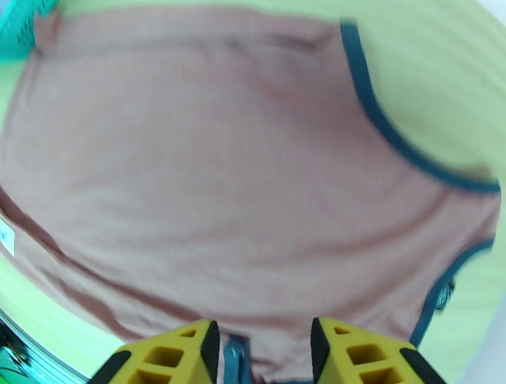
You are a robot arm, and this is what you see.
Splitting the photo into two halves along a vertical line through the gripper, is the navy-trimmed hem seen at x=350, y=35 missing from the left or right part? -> left
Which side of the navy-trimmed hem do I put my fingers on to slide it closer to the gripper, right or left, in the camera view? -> right
